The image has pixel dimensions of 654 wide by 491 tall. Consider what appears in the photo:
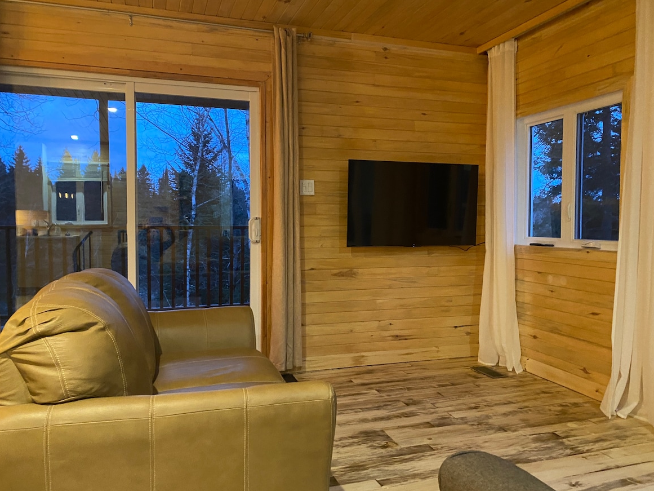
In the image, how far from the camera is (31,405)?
1.35 meters

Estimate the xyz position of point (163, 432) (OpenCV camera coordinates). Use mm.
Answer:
(-449, 512, 1385)

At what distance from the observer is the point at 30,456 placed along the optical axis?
131 cm

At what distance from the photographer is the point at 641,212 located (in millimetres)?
2984

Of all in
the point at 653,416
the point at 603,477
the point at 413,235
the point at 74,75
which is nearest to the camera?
the point at 603,477

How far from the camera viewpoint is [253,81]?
12.8 feet

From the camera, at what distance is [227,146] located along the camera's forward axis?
3.96 m

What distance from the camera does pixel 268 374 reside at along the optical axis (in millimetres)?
2272

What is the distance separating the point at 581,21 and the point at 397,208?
186 centimetres

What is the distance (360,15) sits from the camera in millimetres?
3730

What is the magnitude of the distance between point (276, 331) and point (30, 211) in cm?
196

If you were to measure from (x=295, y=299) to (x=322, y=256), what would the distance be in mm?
435

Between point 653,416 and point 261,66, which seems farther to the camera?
point 261,66

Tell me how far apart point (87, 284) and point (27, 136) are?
221cm

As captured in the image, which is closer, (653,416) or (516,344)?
(653,416)

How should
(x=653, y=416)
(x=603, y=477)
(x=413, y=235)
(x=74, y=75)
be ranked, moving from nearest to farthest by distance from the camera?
(x=603, y=477) → (x=653, y=416) → (x=74, y=75) → (x=413, y=235)

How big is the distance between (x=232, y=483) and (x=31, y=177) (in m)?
3.03

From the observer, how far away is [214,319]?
2.86m

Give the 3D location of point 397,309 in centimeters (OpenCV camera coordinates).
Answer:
(61, 55, 434)

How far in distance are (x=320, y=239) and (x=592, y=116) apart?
219 cm

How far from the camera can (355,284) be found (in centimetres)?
422

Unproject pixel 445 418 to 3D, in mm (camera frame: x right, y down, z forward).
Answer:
(721, 1054, 3068)
